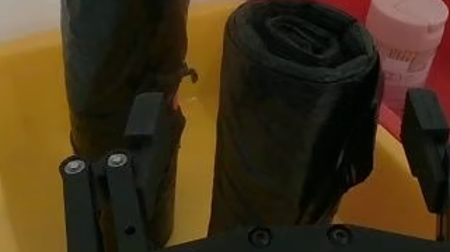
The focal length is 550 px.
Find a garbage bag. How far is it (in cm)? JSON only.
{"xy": [300, 63], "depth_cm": 15.5}
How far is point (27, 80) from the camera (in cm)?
30.9
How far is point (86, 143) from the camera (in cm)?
23.0
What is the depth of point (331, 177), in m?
0.174
